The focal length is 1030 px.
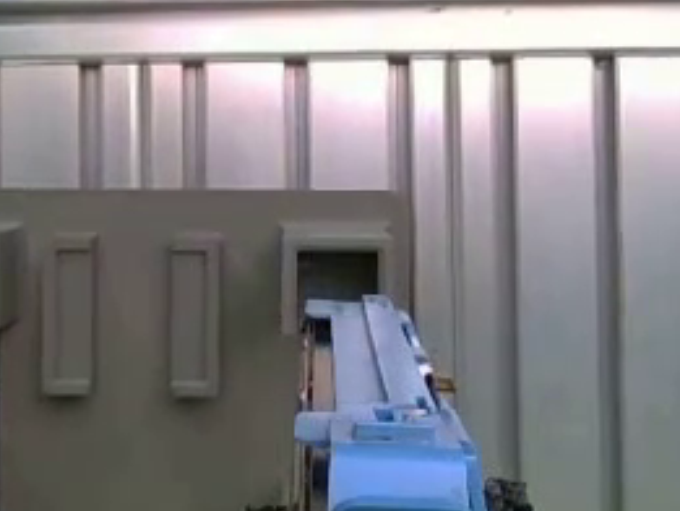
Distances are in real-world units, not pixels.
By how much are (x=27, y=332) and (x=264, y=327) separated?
8.9 cm

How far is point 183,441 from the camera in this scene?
1.300 ft

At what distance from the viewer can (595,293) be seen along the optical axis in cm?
40.6

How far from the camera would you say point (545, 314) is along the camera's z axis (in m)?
0.407

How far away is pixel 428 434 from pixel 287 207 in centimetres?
24.8

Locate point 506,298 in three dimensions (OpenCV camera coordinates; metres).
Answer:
(0.064, 0.016, 0.406)

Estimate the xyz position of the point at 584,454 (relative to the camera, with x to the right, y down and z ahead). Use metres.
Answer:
(0.094, 0.076, 0.413)

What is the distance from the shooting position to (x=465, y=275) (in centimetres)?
40.4

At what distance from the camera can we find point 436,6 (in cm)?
39.3

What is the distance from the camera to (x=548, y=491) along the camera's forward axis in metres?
0.414

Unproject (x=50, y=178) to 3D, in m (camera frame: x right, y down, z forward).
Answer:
(-0.111, -0.030, 0.393)

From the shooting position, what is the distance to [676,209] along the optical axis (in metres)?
0.404

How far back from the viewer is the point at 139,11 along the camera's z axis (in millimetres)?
388

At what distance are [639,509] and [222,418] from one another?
0.165 meters

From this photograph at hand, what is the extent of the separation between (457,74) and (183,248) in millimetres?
124

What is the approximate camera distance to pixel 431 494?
0.132 metres

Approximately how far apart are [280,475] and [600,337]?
5.25 inches

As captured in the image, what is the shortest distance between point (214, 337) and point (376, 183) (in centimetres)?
8.4
